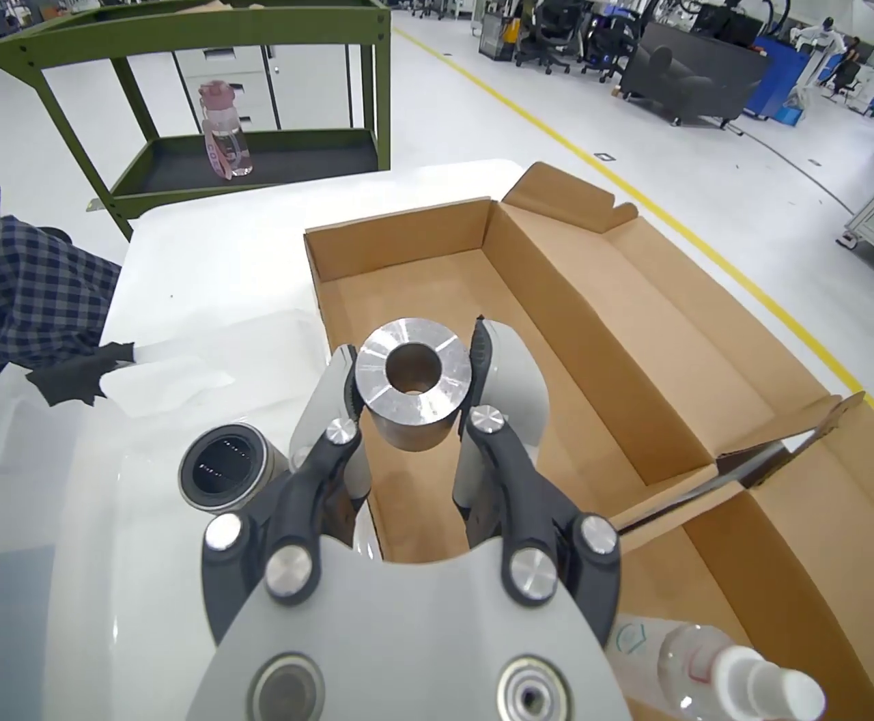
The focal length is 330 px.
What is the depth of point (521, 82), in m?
2.663
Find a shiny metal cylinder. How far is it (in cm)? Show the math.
Pixel: (417, 412)
Edge pixels: (367, 406), (468, 356)
Apparent size = √((468 - 367)² + (406 - 356)²) = 113 px
Physical size ≈ 3.8 cm
Depth = focal length × physical size / apparent size = 330 × 3.8 / 113 = 11.1 cm
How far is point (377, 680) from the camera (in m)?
0.044
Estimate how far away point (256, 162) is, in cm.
88.8
